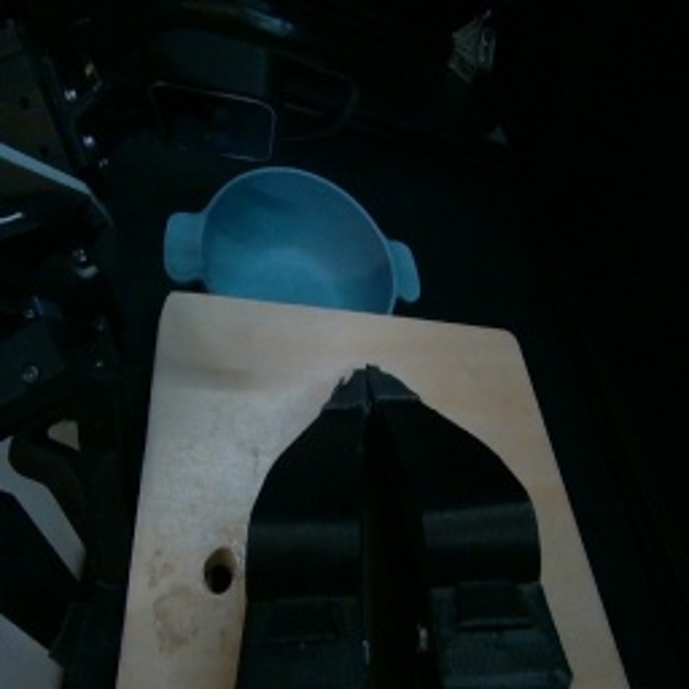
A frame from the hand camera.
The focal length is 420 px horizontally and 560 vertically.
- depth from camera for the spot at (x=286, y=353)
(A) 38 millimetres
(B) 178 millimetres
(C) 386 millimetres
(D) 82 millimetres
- (B) 178 millimetres
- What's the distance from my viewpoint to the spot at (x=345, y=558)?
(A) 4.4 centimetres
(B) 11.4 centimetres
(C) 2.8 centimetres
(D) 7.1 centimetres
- (D) 7.1 centimetres
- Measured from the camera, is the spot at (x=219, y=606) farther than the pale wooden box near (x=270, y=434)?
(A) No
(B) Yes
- (A) No
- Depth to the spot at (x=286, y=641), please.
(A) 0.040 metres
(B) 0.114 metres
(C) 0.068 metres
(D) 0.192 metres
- (C) 0.068 metres
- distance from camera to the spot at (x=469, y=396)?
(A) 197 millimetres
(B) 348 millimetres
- (A) 197 millimetres
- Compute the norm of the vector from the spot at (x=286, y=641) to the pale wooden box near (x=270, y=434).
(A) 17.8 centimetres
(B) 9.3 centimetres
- (B) 9.3 centimetres
